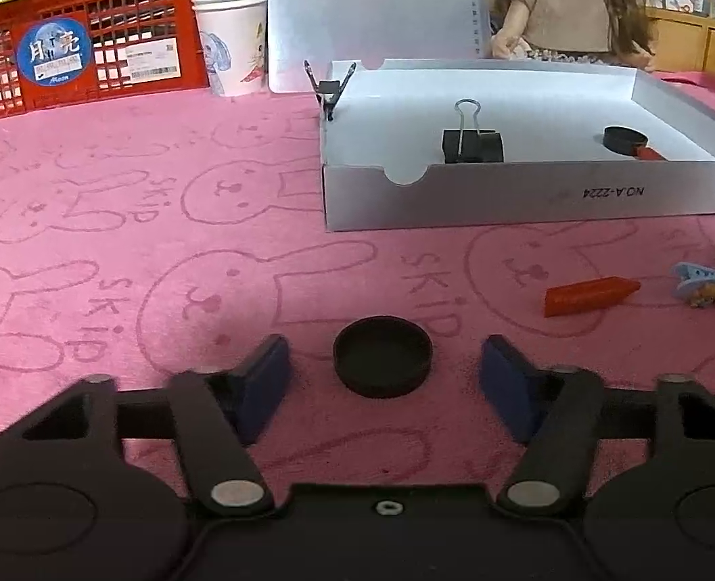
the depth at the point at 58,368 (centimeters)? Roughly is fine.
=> 17
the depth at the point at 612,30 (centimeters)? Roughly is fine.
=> 42
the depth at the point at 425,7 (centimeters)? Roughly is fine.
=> 43
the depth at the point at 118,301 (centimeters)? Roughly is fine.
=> 20
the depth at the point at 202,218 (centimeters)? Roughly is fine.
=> 26
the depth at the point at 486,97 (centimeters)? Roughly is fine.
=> 40
